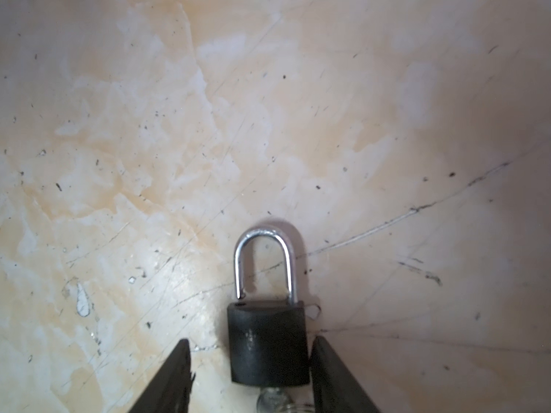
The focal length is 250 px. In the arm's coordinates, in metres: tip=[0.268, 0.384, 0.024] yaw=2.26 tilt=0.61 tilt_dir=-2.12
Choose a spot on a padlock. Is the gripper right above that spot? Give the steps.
Padlock: pixel (267, 324)
Going straight down, the gripper lands at: (247, 353)
Offset right in the image ≈ 0.008 m
Offset up in the image ≈ 0.010 m
Image right, in the arm's axes = (cos(yaw), sin(yaw)) = (cos(2.26), sin(2.26)) = (-0.636, 0.772)
Image up, in the arm's axes = (-sin(yaw), cos(yaw)) = (-0.772, -0.636)
Move = offset right × image right + offset up × image up = 0.008 × (-0.636, 0.772) + 0.010 × (-0.772, -0.636) = (-0.013, 0.000) m
Target = tip + move = (0.268, 0.384) + (-0.013, 0.000) = (0.255, 0.384) m
Distance to move = √((-0.013)² + 0.000²) = 0.013 m
Lined up (within 0.02 m)? 0.013 < 0.02, so yes
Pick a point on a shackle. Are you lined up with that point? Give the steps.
Shackle: pixel (259, 231)
Going straight down, the gripper lands at: (247, 353)
Offset right in the image ≈ 0.004 m
Offset up in the image ≈ 0.044 m
Image right, in the arm's axes = (cos(yaw), sin(yaw)) = (cos(2.26), sin(2.26)) = (-0.636, 0.772)
Image up, in the arm's axes = (-sin(yaw), cos(yaw)) = (-0.772, -0.636)
Move = offset right × image right + offset up × image up = 0.004 × (-0.636, 0.772) + 0.044 × (-0.772, -0.636) = (-0.037, -0.025) m
Target = tip + move = (0.268, 0.384) + (-0.037, -0.025) = (0.231, 0.359) m
Distance to move = √((-0.037)² + (-0.025)²) = 0.045 m
Lined up (within 0.02 m)? 0.045 ≥ 0.02, so no
